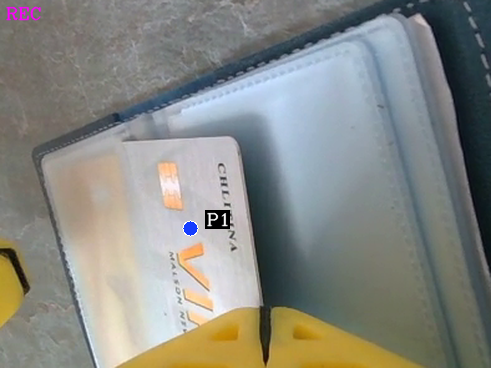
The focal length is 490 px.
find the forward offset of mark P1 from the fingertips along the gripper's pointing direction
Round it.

Mark P1 is 1 in ahead.

